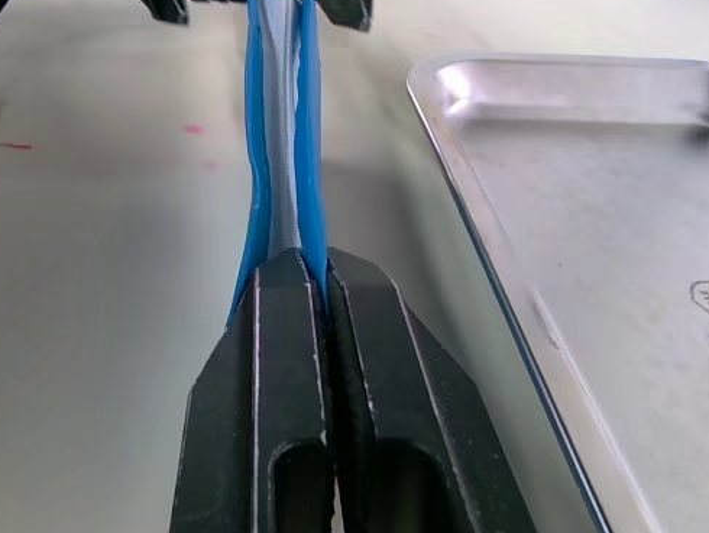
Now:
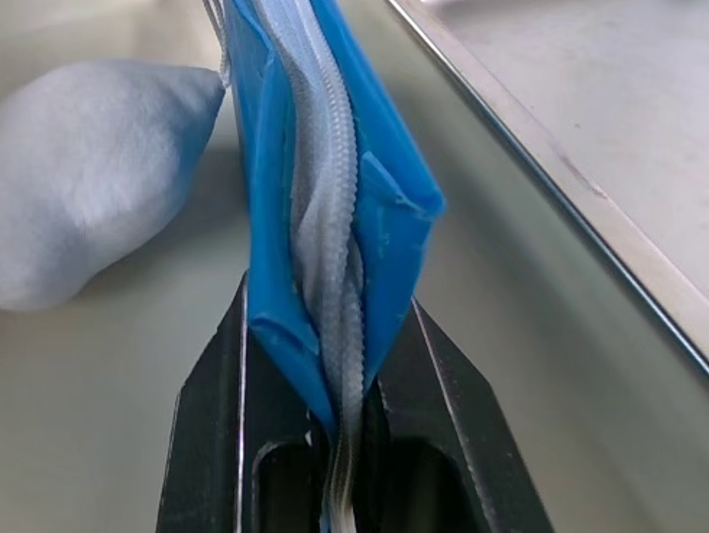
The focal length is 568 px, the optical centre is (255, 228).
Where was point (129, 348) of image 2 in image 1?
[130, 390]
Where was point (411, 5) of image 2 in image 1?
[436, 122]
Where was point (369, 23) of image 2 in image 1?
[399, 125]
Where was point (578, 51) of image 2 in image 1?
[579, 192]
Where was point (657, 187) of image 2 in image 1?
[614, 340]
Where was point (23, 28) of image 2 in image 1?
[92, 62]
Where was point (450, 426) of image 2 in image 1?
on the gripper
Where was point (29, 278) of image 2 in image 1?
moved
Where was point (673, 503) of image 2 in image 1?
out of view
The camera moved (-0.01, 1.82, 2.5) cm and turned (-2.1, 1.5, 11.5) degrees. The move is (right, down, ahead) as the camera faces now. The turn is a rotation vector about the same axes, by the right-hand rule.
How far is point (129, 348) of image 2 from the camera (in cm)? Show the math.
Match in image 1: (130, 390)
Lens distortion: small
With the camera's turn undone = (130, 390) rotated by (2.1, -1.5, -11.5) degrees = (148, 392)
Disparity in y = 392 - 348 = 44 px
Pixels from centre = 392 - 228 = 164 px
Depth = (focal length * move down - pixels from centre * move ahead) / disparity = (568 * 1.82 - 164 * 2.5) / 44 = (1033.76 - 410) / 44 = 623.76 / 44 = 14.2 cm
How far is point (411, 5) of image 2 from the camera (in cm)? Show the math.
Match in image 1: (436, 122)
Lens distortion: small
With the camera's turn undone = (436, 122) rotated by (2.1, -1.5, -11.5) degrees = (395, 69)
Disparity in y = 69 - 5 = 64 px
Pixels from centre = 69 - 228 = -159 px
Depth = (focal length * move down - pixels from centre * move ahead) / disparity = (568 * 1.82 - (-159) * 2.5) / 64 = (1033.76 - (-397.5)) / 64 = 1431.26 / 64 = 22.4 cm
